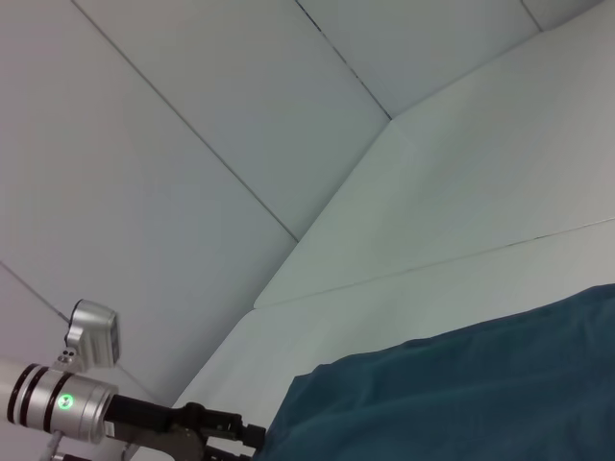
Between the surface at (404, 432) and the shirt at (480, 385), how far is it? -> 7.4 cm
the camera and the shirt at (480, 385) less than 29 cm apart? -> no
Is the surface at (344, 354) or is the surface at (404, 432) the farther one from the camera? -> the surface at (344, 354)
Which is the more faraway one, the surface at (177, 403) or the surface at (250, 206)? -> the surface at (250, 206)
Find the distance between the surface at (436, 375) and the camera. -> 48.4 cm
